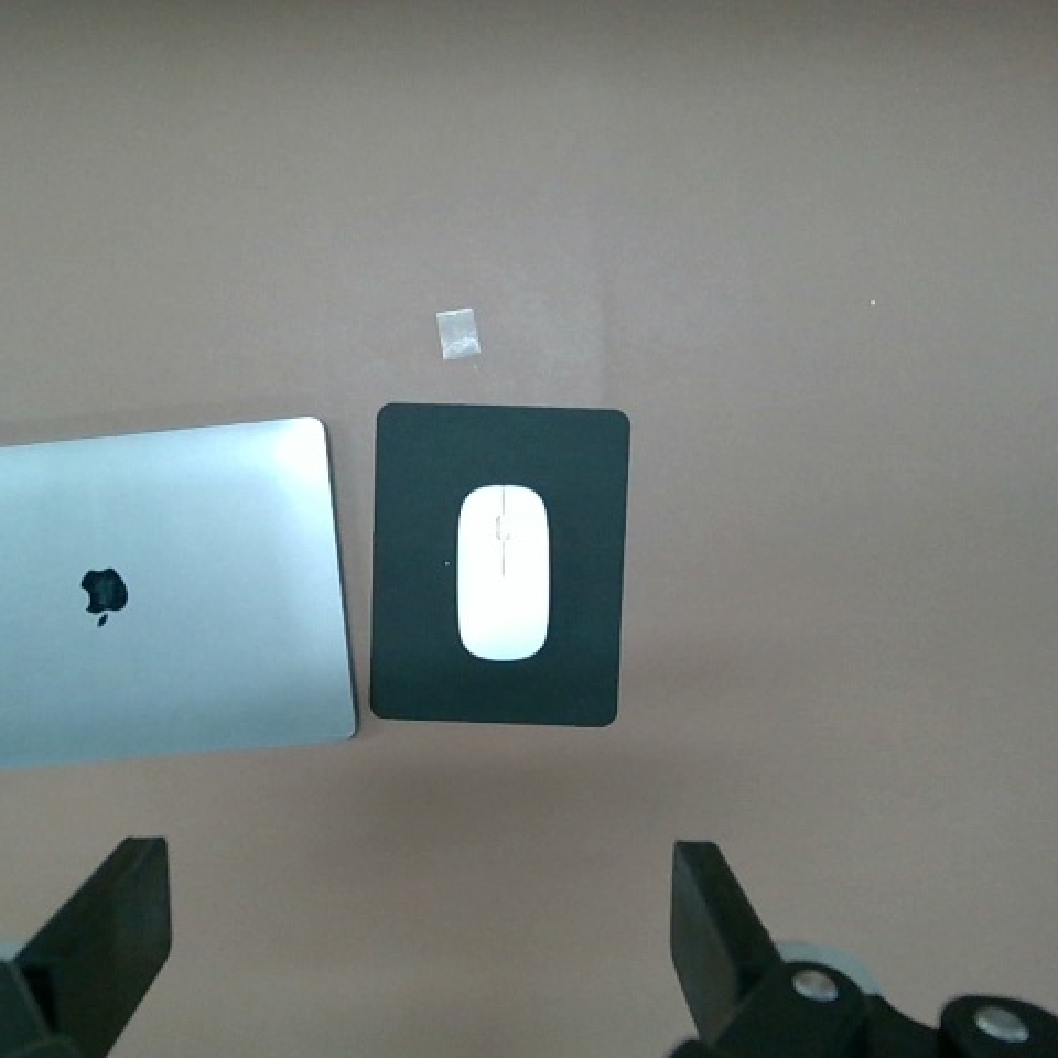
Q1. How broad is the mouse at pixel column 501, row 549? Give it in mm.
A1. 59 mm.

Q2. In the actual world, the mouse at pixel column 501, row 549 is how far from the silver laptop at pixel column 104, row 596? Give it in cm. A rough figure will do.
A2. 26 cm.

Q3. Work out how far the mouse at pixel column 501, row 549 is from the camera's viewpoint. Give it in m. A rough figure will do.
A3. 0.55 m.

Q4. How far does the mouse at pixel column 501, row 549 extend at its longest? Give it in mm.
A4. 113 mm.

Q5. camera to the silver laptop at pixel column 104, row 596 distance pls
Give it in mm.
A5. 555 mm.

